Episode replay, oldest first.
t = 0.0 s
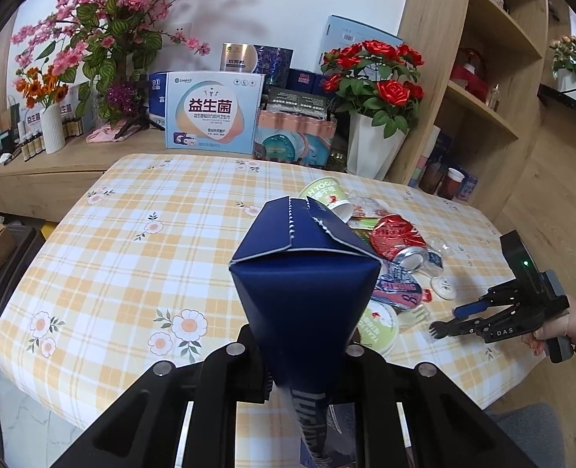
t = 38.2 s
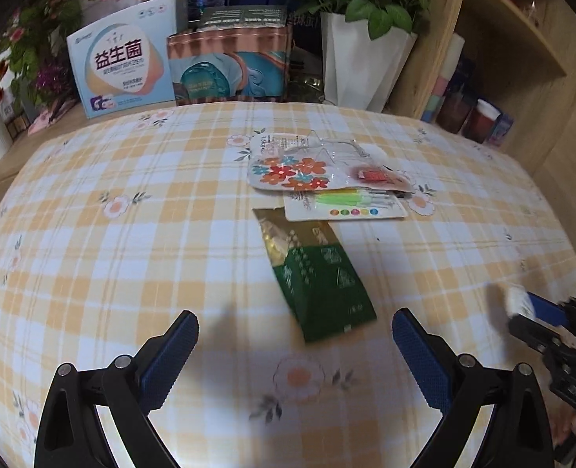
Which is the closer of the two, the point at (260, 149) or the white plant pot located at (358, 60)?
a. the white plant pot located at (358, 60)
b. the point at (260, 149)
b. the point at (260, 149)
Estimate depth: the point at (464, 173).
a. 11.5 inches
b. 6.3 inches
a. 11.5 inches
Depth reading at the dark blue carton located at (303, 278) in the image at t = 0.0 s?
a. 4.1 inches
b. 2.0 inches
b. 2.0 inches
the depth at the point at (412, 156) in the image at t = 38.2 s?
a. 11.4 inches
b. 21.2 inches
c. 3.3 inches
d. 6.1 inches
a. 11.4 inches
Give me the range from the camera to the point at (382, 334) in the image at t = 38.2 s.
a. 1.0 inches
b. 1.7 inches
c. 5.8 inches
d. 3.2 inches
c. 5.8 inches
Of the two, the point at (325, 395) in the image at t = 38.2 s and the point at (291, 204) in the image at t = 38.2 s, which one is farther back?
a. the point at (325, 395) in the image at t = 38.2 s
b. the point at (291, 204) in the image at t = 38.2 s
b. the point at (291, 204) in the image at t = 38.2 s
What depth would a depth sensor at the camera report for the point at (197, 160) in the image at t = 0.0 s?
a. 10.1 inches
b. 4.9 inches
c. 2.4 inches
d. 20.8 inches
d. 20.8 inches
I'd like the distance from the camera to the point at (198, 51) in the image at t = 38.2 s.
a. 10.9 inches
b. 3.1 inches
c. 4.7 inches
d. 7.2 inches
a. 10.9 inches
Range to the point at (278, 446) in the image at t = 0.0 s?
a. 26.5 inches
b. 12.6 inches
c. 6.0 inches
c. 6.0 inches
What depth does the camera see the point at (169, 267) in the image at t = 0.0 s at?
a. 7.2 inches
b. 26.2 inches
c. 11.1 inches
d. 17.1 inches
c. 11.1 inches
